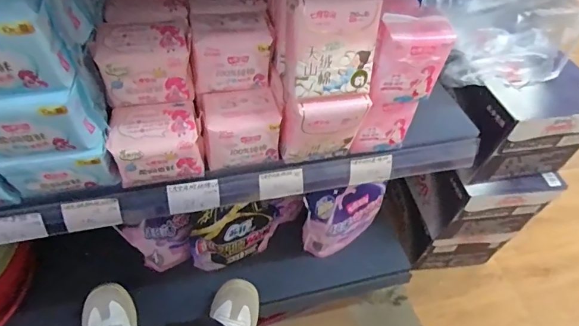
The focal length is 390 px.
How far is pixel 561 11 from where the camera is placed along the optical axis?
0.782 m

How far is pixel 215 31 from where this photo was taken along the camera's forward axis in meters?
0.471

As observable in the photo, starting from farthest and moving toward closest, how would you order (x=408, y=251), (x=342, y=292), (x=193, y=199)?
(x=408, y=251) > (x=342, y=292) > (x=193, y=199)

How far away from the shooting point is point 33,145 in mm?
401

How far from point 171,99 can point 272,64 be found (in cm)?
14.1

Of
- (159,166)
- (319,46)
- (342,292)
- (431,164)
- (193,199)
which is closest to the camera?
(319,46)

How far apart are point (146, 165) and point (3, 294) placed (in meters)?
0.492

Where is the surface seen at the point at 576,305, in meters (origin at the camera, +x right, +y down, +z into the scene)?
(0.747, 0.370, 1.074)

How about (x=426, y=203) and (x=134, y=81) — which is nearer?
(x=134, y=81)

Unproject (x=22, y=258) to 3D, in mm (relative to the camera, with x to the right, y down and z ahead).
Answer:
(-492, 176, 702)

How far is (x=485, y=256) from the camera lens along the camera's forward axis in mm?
1073

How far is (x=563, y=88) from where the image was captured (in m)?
0.759

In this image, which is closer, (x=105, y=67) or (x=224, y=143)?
(x=105, y=67)

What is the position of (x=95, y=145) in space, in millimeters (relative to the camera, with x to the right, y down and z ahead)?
(-221, -20, 436)

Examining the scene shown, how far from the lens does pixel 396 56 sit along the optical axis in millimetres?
462

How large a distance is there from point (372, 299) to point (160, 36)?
0.835 meters

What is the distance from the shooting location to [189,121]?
0.479m

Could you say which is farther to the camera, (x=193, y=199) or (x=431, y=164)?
(x=431, y=164)

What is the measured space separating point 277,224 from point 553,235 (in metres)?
0.856

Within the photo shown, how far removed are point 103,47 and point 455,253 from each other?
95.0 cm

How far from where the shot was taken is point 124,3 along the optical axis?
48.7cm

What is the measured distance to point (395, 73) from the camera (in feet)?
1.572

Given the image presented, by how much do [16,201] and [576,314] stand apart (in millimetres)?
1270
